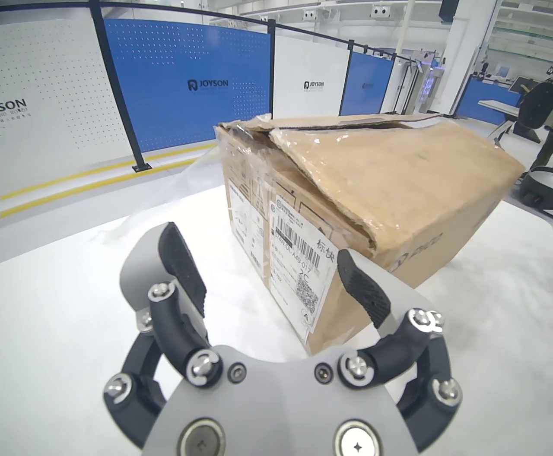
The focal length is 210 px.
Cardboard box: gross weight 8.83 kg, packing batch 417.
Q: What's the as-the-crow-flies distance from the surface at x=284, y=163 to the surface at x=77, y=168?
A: 218.3 cm
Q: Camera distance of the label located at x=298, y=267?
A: 17.0 cm
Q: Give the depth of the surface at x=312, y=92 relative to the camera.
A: 267.3 cm
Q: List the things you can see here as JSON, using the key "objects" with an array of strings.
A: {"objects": ["two-fingered gripper", "cardboard box", "printed labels", "clear tape", "white surface", "blue and white partition panels", "black posts", "yellow floor lines"]}
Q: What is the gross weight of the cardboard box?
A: The cardboard box has a gross weight of 8.83 kg.
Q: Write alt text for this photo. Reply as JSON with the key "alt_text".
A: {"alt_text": "Gripper's-eye view of a worn, taped cardboard box with printed labels on a white surface, with blue and white partition panels behind it."}
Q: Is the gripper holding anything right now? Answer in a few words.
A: No, its jaws are empty.
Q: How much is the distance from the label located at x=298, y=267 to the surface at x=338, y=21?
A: 693.8 cm
